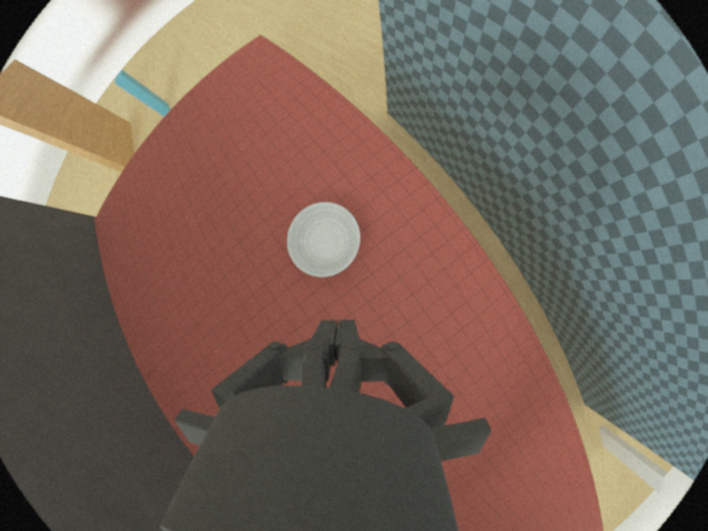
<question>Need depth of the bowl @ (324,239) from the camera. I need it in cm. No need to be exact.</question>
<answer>32 cm from the camera.</answer>
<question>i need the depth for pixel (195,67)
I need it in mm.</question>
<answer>1291 mm, roughly.</answer>
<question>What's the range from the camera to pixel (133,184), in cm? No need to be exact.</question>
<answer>40 cm from the camera.</answer>
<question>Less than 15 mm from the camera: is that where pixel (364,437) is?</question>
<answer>No</answer>
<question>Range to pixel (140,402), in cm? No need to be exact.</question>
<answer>Depth: 32 cm.</answer>
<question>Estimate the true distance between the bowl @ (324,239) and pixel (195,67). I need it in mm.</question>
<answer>Somewhere around 2247 mm.</answer>
